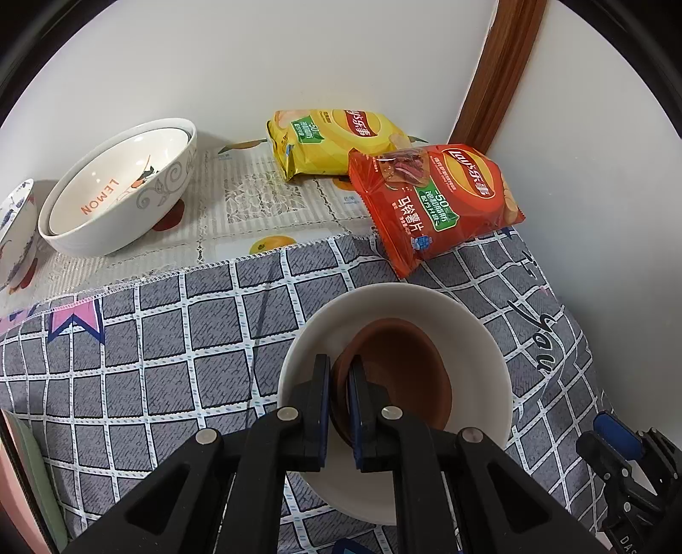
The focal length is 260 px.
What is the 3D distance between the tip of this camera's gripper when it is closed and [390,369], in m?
0.033

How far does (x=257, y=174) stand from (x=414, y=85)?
292 millimetres

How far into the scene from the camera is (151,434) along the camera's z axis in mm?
124

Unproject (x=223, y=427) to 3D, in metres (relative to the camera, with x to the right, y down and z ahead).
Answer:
(-0.071, 0.082, 0.139)

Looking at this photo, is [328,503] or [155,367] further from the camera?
[155,367]

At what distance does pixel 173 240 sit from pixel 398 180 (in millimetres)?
204

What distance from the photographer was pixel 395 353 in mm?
140

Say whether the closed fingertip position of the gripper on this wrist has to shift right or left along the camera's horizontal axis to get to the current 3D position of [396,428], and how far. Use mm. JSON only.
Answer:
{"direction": "right", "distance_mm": 18}

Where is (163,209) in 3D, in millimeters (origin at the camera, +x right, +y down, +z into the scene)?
(-148, -75, 181)

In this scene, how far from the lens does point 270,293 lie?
18.5 centimetres

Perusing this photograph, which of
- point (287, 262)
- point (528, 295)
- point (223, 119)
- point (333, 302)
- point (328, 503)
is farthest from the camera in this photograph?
point (223, 119)

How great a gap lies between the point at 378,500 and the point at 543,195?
468mm

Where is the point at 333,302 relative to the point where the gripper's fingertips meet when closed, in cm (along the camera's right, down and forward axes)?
(-0.1, -3.2, -0.3)

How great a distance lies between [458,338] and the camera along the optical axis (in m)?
0.143

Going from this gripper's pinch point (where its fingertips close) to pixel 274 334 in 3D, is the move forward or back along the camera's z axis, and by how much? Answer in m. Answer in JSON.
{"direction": "forward", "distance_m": 0.043}

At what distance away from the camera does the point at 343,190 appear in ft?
0.872

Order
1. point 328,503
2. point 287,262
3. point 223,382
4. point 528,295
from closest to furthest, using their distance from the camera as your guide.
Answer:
point 328,503 → point 223,382 → point 287,262 → point 528,295

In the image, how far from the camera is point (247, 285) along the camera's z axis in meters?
0.184

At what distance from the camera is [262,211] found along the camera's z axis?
0.235m

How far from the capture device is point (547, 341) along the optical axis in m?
0.185

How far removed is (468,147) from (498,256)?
128 mm

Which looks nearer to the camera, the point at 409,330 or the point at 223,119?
the point at 409,330

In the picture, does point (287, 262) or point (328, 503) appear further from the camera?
point (287, 262)

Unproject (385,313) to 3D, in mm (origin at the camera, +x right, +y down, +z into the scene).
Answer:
(27, 9, 145)

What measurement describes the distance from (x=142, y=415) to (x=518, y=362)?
0.960ft

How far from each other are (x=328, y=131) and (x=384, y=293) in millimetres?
205

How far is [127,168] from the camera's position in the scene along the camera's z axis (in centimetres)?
21.9
